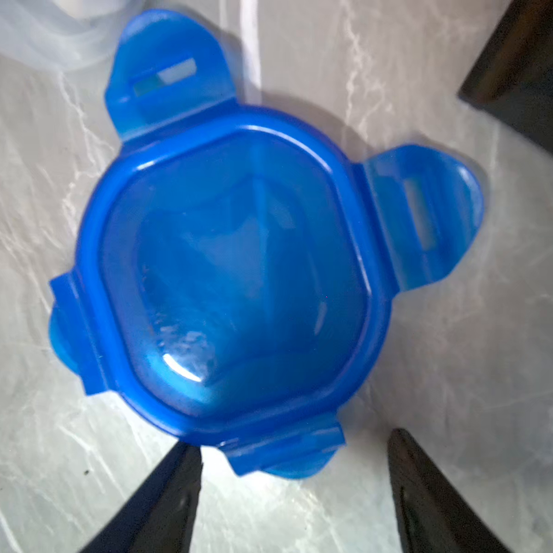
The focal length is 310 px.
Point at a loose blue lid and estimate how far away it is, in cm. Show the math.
Position in the image: (235, 279)
Opposite edges: (150, 422), (305, 123)
Apparent size = sqrt((305 - 150)**2 + (422 - 123)**2) = 337 px
Actual size ~ 8.6 cm
Distance from the camera = focal length * actual size / apparent size = 310 * 8.6 / 337 = 7.9 cm
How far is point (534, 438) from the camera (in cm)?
9.3
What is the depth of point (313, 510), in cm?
10.3
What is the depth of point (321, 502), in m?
0.102
